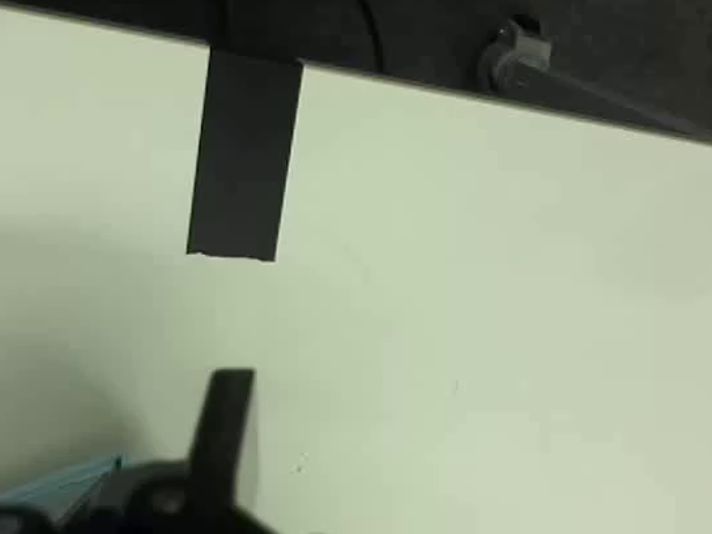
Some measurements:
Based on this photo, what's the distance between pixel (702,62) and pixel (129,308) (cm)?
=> 110
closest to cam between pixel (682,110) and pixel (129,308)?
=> pixel (129,308)
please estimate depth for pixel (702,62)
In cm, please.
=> 138
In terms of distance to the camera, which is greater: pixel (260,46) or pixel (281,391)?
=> pixel (260,46)
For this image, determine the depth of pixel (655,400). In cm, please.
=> 62
